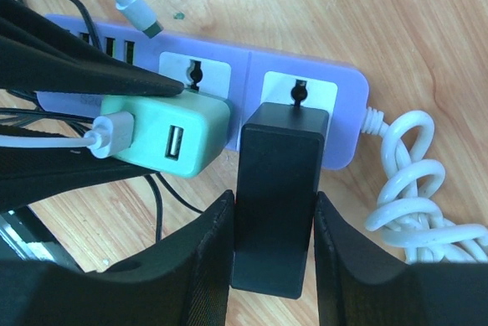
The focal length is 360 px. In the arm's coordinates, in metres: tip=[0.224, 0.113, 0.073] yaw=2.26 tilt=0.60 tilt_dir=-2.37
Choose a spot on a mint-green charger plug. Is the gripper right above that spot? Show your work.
Mint-green charger plug: pixel (181, 127)
Spot straight below the gripper: (275, 198)
Error right in the image ≈ -0.032 m
Error up in the image ≈ 0.032 m
Image right, in the arm's axes = (cos(yaw), sin(yaw)) = (cos(2.26), sin(2.26)) = (-0.636, 0.772)
Image up, in the arm's axes = (-sin(yaw), cos(yaw)) = (-0.772, -0.636)
Move = error right · image right + error up · image up = -0.032 · (-0.636, 0.772) + 0.032 · (-0.772, -0.636) = (-0.004, -0.045) m
Target = tip + move = (0.224, 0.113) + (-0.004, -0.045) = (0.220, 0.068) m
Length of the move = √((-0.004)² + (-0.045)²) = 0.045 m
Lined up (within 0.02 m)? 0.045 ≥ 0.02, so no
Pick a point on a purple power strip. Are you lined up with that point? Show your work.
Purple power strip: pixel (252, 61)
Spot straight below the gripper: (275, 198)
Error right in the image ≈ -0.013 m
Error up in the image ≈ 0.055 m
Image right, in the arm's axes = (cos(yaw), sin(yaw)) = (cos(2.26), sin(2.26)) = (-0.636, 0.772)
Image up, in the arm's axes = (-sin(yaw), cos(yaw)) = (-0.772, -0.636)
Move = error right · image right + error up · image up = -0.013 · (-0.636, 0.772) + 0.055 · (-0.772, -0.636) = (-0.034, -0.045) m
Target = tip + move = (0.224, 0.113) + (-0.034, -0.045) = (0.190, 0.068) m
Length of the move = √((-0.034)² + (-0.045)²) = 0.056 m
Lined up (within 0.02 m)? 0.056 ≥ 0.02, so no
